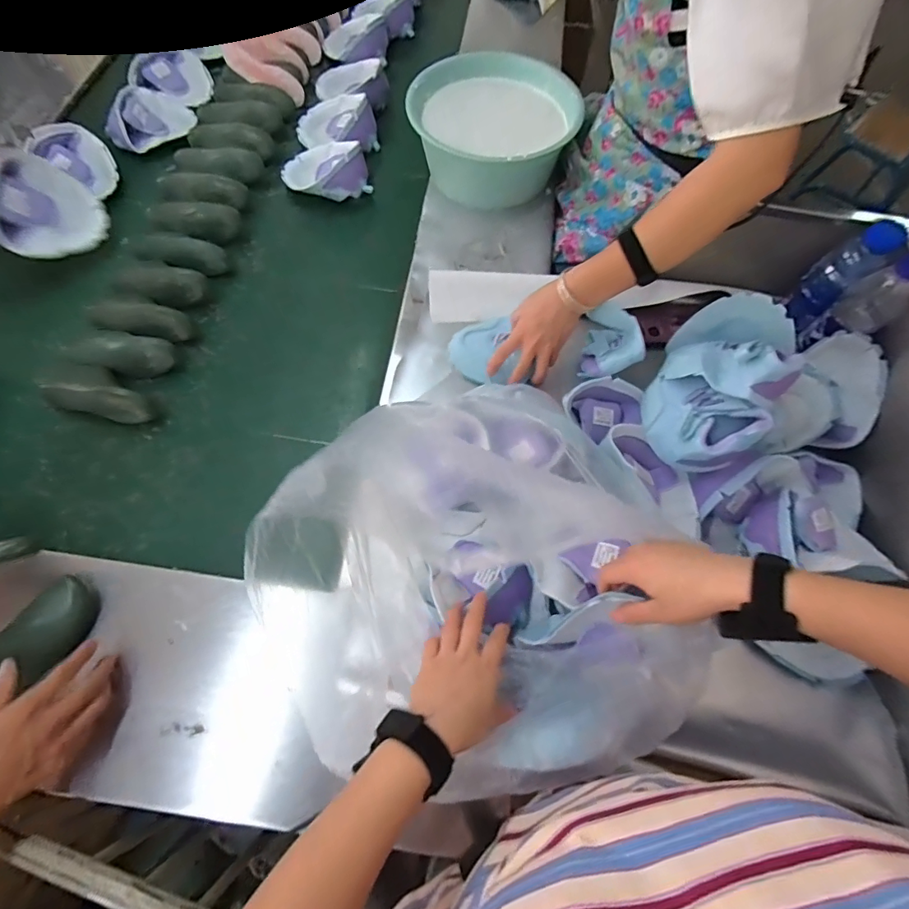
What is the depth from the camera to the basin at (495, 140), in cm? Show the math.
Edge pixels: (405, 112), (584, 112)
Physical size parallel to the image plane ≈ 34.1 cm
Size in the image = 584 − 405 = 179 px
Focal length ≈ 470 px
Depth = focal length × physical size / size in the image = 470 × 34.1 / 179 = 89.5 cm
